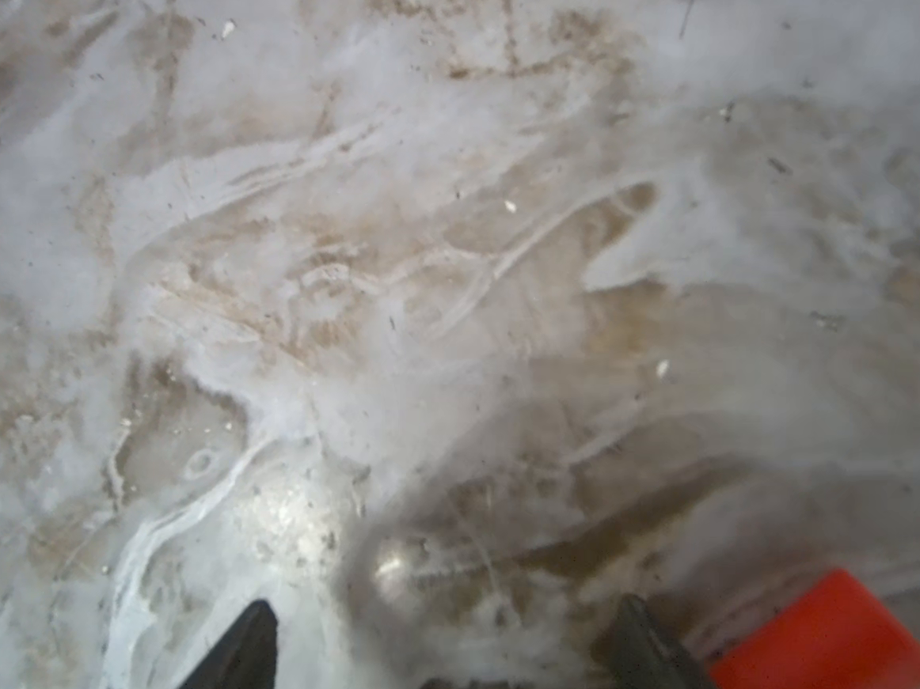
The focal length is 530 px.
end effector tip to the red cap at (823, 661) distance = 60 mm.
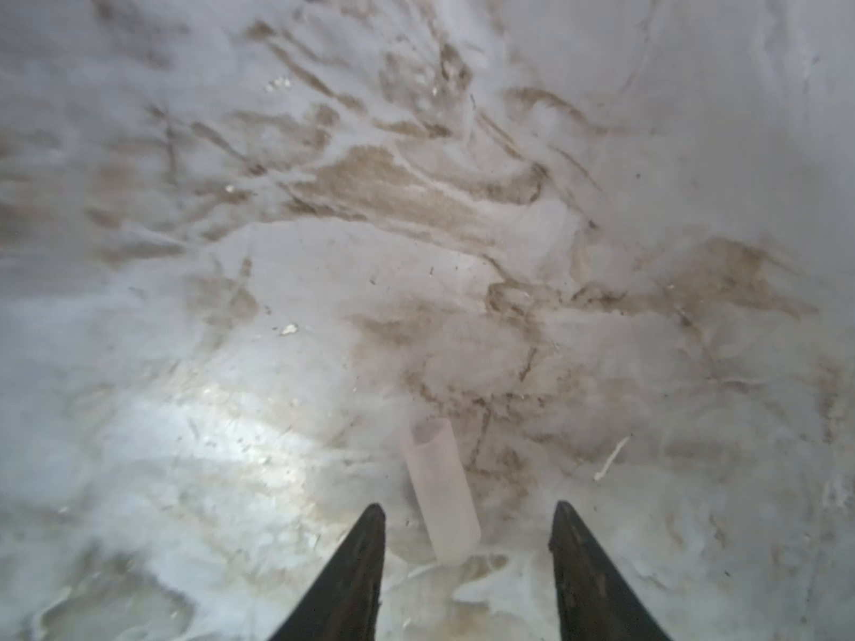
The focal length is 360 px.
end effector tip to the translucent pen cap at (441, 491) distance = 19 mm.
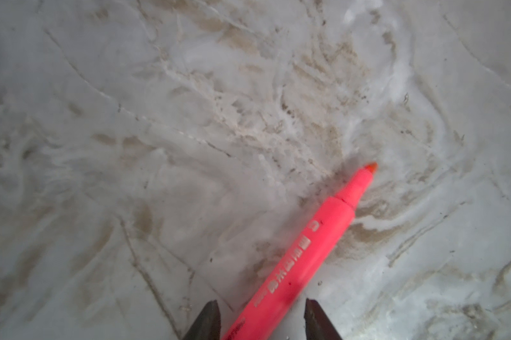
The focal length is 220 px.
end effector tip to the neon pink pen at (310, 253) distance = 31 mm.
